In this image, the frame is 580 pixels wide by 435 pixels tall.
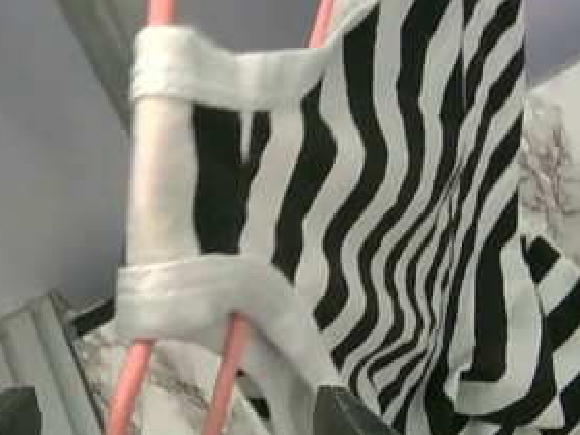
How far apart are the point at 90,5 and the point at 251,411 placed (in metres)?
0.376

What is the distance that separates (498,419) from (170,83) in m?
0.361

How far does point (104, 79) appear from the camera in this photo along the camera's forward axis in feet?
0.753

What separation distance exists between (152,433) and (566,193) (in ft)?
1.068

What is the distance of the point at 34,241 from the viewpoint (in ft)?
1.866

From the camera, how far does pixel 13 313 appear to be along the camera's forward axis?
0.609 metres

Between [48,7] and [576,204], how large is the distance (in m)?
0.363

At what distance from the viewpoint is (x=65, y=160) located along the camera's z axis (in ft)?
1.745

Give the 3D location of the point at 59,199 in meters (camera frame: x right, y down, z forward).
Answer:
(-0.160, -0.012, 0.554)

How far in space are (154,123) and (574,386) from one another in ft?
1.350

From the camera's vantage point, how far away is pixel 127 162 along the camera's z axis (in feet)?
1.836

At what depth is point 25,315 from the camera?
60.7cm

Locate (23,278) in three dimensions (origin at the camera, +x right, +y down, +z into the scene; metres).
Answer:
(-0.198, 0.045, 0.589)

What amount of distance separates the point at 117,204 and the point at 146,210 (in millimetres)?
451

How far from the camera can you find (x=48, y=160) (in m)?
0.525

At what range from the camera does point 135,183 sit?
14.4 centimetres

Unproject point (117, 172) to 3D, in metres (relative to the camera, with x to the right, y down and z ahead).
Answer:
(-0.121, -0.031, 0.563)

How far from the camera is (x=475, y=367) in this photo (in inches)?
17.47
